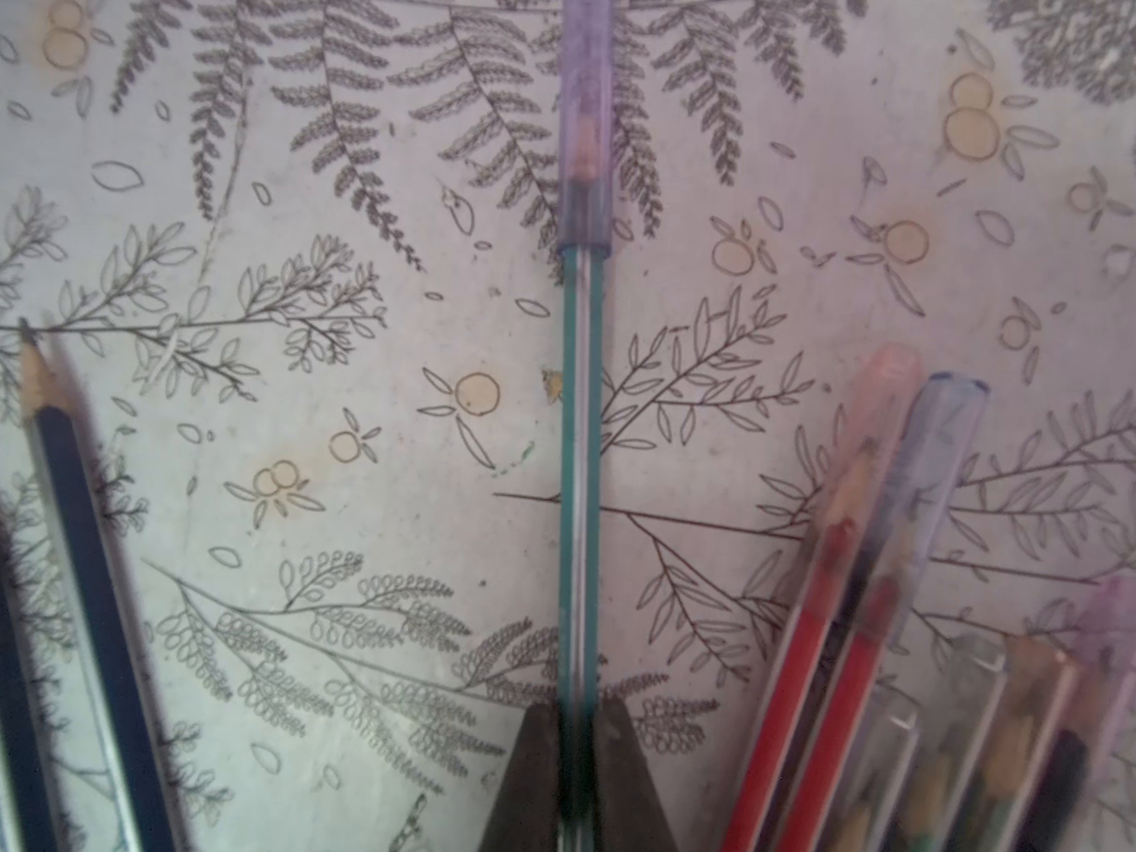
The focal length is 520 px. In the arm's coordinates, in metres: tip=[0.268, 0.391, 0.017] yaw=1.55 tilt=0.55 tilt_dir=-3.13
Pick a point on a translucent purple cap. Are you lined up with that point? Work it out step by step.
Translucent purple cap: pixel (584, 121)
Going straight down, the gripper lands at: (577, 729)
Offset right in the picture ≈ 0.001 m
Offset up in the picture ≈ 0.109 m
Picture right, in the arm's axes = (cos(yaw), sin(yaw)) = (cos(1.55), sin(1.55)) = (0.021, 1.000)
Picture up, in the arm's axes = (-sin(yaw), cos(yaw)) = (-1.000, 0.021)
Move = offset right × picture right + offset up × picture up = 0.001 × (0.021, 1.000) + 0.109 × (-1.000, 0.021) = (-0.109, 0.003) m
Target = tip + move = (0.268, 0.391) + (-0.109, 0.003) = (0.159, 0.394) m
Length of the move = √((-0.109)² + 0.003²) = 0.109 m
Lined up (within 0.02 m)? 0.109 ≥ 0.02, so no
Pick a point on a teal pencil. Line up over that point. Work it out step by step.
Teal pencil: pixel (579, 438)
Going straight down, the gripper lands at: (577, 729)
Offset right in the picture ≈ 0.000 m
Offset up in the picture ≈ 0.052 m
Picture right, in the arm's axes = (cos(yaw), sin(yaw)) = (cos(1.55), sin(1.55)) = (0.021, 1.000)
Picture up, in the arm's axes = (-sin(yaw), cos(yaw)) = (-1.000, 0.021)
Move = offset right × picture right + offset up × picture up = 0.000 × (0.021, 1.000) + 0.052 × (-1.000, 0.021) = (-0.052, 0.001) m
Target = tip + move = (0.268, 0.391) + (-0.052, 0.001) = (0.216, 0.392) m
Length of the move = √((-0.052)² + 0.001²) = 0.052 m
Lined up before the move (within 0.02 m)? 0.052 ≥ 0.02, so no
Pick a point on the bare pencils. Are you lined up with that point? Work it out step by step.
Bare pencils: pixel (86, 599)
Going straight down, the gripper lands at: (577, 729)
Offset right in the picture ≈ -0.092 m
Offset up in the picture ≈ 0.023 m
Picture right, in the arm's axes = (cos(yaw), sin(yaw)) = (cos(1.55), sin(1.55)) = (0.021, 1.000)
Picture up, in the arm's axes = (-sin(yaw), cos(yaw)) = (-1.000, 0.021)
Move = offset right × picture right + offset up × picture up = -0.092 × (0.021, 1.000) + 0.023 × (-1.000, 0.021) = (-0.025, -0.092) m
Target = tip + move = (0.268, 0.391) + (-0.025, -0.092) = (0.243, 0.299) m
Length of the move = √((-0.025)² + (-0.092)²) = 0.095 m
Lined up (within 0.02 m)? 0.095 ≥ 0.02, so no
